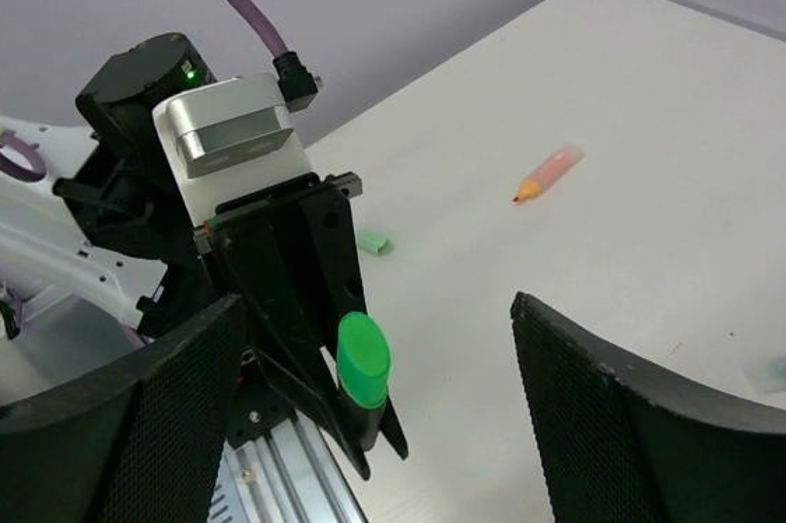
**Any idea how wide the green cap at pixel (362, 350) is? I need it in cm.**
Somewhere near 2 cm.

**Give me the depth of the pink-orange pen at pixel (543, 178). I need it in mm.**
I'd estimate 619 mm.

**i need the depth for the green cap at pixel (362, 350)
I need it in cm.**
Roughly 19 cm.

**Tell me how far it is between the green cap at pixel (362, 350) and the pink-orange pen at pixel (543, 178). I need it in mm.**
That's roughly 479 mm.

